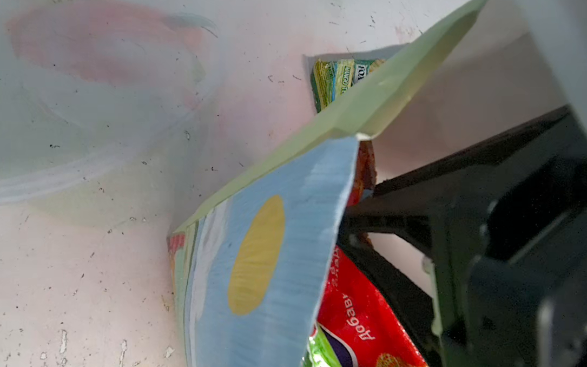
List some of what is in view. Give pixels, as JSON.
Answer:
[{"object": "red packet", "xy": [381, 345]}]

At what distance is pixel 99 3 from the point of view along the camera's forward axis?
13.05 inches

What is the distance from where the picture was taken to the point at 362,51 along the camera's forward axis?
44.9 cm

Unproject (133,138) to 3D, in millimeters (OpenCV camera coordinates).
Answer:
(-143, -36, 315)

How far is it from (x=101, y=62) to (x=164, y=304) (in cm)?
20.7

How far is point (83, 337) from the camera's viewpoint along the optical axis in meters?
0.264

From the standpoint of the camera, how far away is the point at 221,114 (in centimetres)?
35.5

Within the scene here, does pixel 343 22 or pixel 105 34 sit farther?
pixel 343 22

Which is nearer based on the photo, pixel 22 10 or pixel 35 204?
pixel 35 204

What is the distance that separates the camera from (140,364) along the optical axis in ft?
0.906

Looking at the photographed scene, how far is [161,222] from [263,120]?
13.9 centimetres

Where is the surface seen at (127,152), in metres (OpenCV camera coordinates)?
(-0.147, -0.024, 0.310)

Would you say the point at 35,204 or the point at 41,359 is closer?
the point at 41,359

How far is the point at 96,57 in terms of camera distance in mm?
319

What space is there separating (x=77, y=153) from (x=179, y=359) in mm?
184

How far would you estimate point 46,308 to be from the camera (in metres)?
0.258

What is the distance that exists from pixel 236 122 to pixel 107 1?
0.152 meters

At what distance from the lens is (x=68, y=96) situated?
30.2cm
